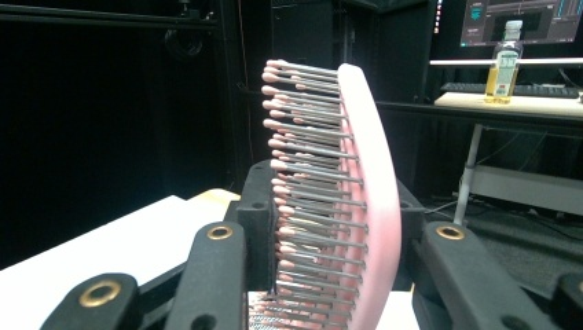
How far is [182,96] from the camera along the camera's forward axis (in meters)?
1.282

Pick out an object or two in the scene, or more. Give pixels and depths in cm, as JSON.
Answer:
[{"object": "bottle", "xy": [508, 62], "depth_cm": 91.8}]

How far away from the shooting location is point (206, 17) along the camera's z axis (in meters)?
1.247

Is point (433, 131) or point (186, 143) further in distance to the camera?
point (433, 131)

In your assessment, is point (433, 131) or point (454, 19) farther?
point (433, 131)

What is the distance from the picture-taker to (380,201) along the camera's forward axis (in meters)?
0.069

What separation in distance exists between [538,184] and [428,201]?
582 millimetres

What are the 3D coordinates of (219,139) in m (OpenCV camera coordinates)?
(-0.355, -0.126, 1.483)

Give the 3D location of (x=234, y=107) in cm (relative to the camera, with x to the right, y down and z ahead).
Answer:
(-25.7, -25.9, 136.1)

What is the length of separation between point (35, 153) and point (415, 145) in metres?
1.545

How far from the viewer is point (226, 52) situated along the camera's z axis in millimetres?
1272

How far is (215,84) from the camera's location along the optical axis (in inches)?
54.98

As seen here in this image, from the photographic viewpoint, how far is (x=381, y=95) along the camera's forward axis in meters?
1.783

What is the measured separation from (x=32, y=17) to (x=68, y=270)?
0.793 m

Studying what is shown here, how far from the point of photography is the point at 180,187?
4.507 ft

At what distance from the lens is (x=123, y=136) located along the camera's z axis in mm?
1122

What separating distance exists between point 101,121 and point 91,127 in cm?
3.6

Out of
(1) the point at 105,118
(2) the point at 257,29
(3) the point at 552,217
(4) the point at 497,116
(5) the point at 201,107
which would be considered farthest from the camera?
(3) the point at 552,217
